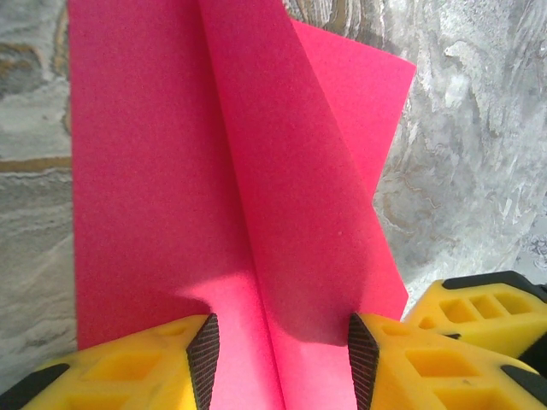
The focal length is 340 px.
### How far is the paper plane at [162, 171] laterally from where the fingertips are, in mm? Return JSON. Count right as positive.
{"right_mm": -24}

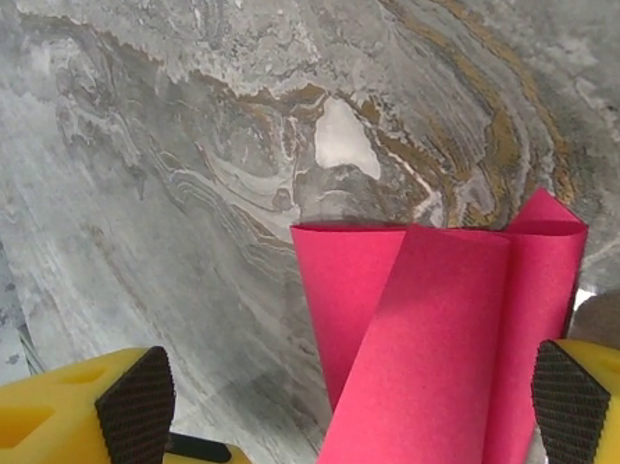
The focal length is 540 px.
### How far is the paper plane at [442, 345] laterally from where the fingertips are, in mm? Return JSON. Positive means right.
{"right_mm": 17}

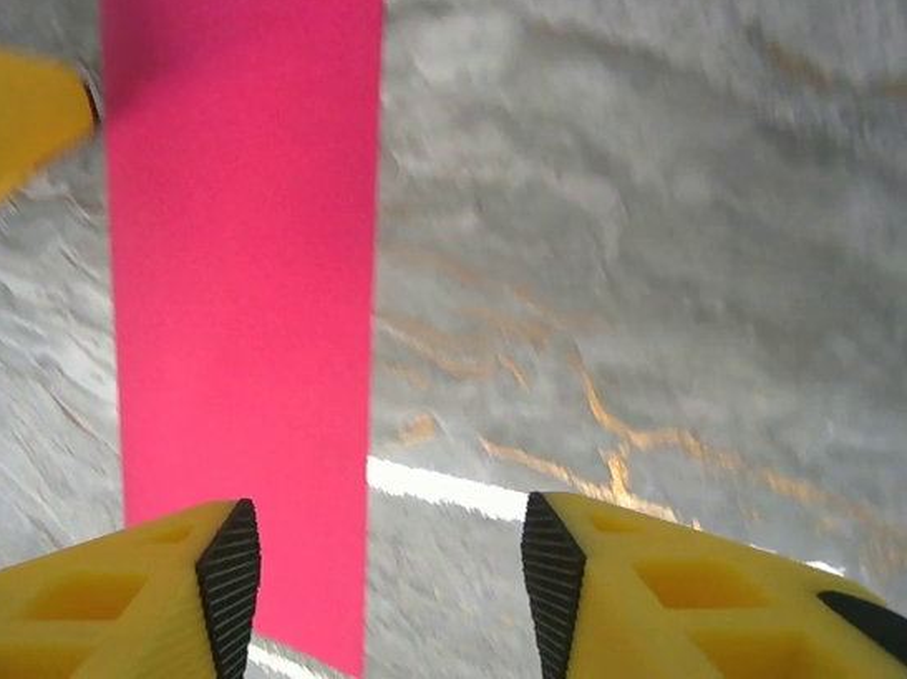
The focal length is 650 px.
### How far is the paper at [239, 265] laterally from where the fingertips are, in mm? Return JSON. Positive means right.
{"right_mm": -41}

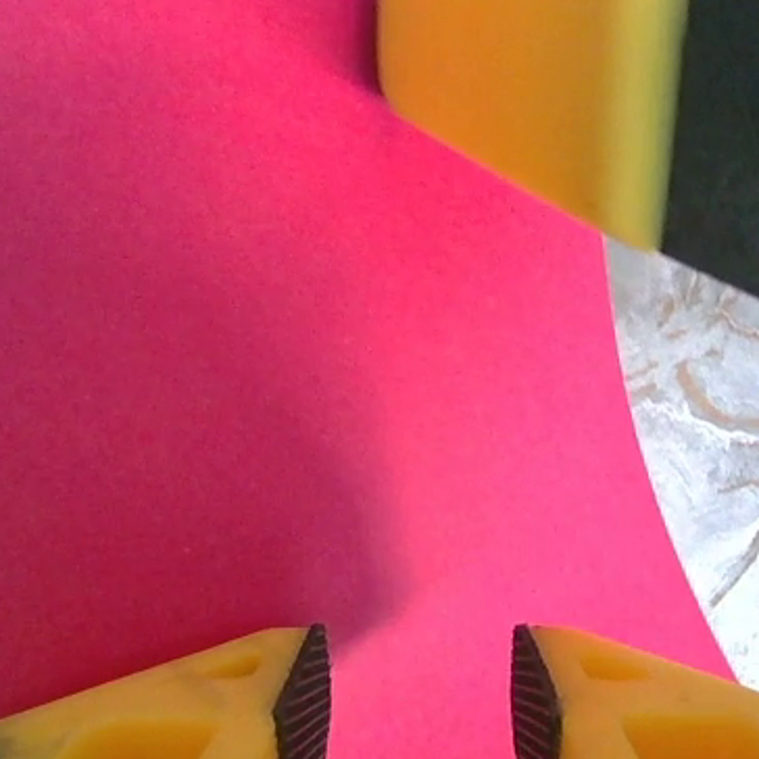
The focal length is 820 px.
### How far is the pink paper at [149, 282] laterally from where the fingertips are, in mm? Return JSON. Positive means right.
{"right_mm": -25}

